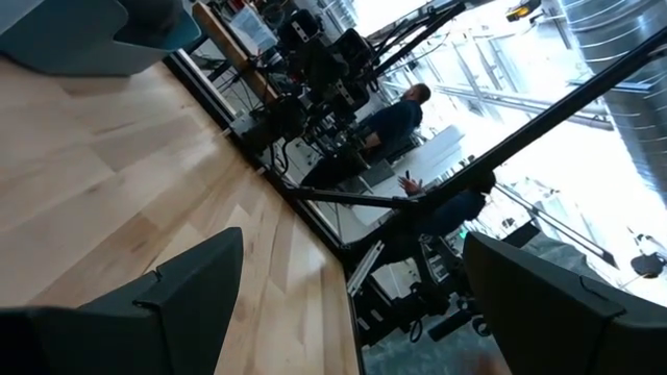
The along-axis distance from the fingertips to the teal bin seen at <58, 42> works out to 0.260 metres.
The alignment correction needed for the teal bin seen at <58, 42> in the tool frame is 0.283 metres left and 0.080 metres up.
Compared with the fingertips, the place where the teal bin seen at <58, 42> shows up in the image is higher.
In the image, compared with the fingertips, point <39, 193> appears higher.
